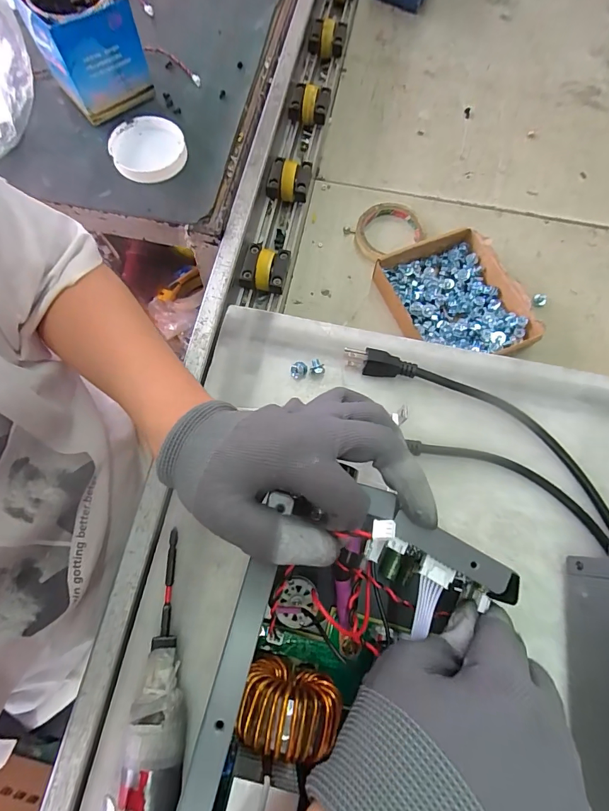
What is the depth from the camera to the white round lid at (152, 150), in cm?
47.6
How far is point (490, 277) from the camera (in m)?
0.490
